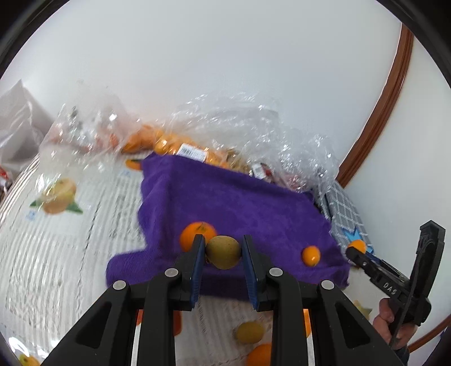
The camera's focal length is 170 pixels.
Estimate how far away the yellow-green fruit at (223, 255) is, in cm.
12.0
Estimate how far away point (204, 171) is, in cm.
30.8
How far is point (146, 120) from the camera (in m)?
0.36
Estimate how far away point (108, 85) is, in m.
0.28
